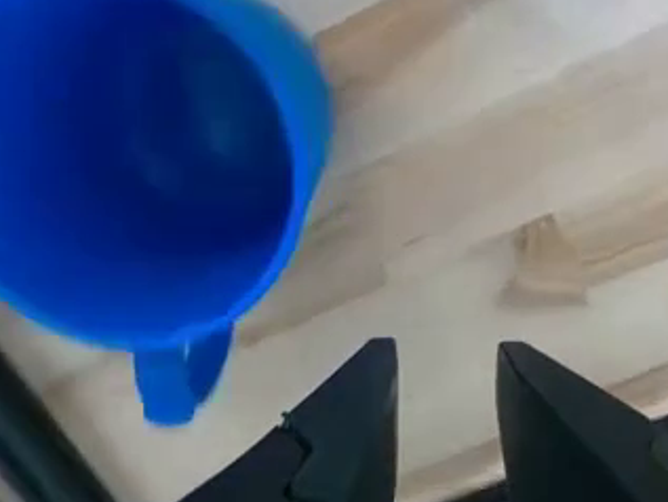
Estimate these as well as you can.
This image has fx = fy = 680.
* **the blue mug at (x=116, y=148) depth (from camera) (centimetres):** 23.9
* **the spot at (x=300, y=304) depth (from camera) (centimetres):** 27.1
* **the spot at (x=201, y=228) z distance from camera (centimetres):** 24.2
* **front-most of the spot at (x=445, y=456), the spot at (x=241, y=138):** spot at (x=241, y=138)
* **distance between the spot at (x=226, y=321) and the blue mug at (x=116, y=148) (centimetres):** 9.7
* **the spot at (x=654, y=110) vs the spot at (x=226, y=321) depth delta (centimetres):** 5.6
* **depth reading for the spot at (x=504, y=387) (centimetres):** 9.7
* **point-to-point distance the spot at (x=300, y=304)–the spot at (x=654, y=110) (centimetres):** 14.9
